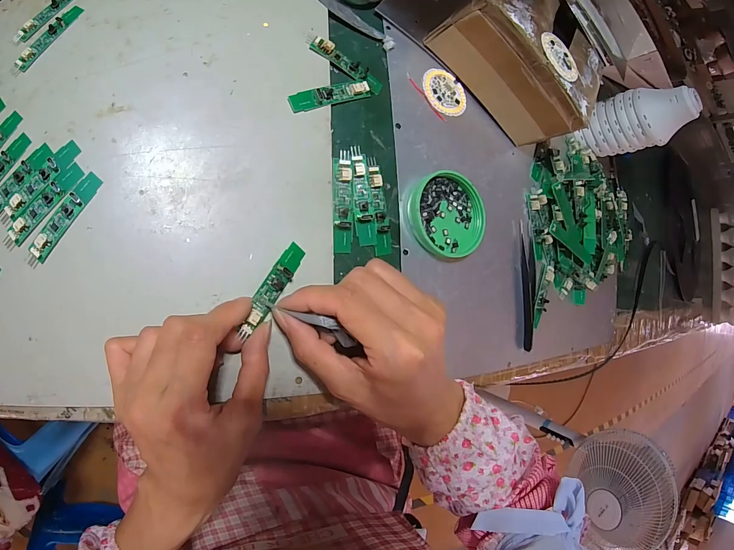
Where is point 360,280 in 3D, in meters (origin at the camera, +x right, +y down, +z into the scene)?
(-0.003, 0.003, 0.203)

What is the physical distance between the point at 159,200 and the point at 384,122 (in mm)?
170

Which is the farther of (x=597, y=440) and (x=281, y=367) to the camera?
(x=597, y=440)

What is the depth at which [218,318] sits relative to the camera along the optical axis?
0.582 ft

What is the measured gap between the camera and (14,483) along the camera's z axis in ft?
0.96

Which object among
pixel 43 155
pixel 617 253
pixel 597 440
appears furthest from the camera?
pixel 597 440

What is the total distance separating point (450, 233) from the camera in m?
0.29

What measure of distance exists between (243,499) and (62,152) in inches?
13.56

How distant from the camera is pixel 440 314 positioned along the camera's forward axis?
0.713 ft

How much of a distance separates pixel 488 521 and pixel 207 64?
1.396 ft

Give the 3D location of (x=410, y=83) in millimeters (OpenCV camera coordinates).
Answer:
(40, -158, 280)

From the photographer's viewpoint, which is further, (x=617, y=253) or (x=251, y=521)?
(x=617, y=253)

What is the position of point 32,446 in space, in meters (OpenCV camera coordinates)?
(-0.559, 0.283, 0.393)

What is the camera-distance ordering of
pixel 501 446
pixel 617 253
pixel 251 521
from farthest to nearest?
pixel 617 253, pixel 251 521, pixel 501 446

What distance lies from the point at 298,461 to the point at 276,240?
26.1cm

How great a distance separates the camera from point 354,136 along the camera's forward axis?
0.25 meters

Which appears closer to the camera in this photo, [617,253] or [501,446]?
[501,446]

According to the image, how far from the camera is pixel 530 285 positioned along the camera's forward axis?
0.33 metres

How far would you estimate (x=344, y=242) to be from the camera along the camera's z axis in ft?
0.83

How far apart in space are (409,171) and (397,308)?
0.407 feet

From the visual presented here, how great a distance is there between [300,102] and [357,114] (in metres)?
0.04

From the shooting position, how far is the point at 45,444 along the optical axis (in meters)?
0.43

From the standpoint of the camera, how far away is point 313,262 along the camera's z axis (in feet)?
0.78
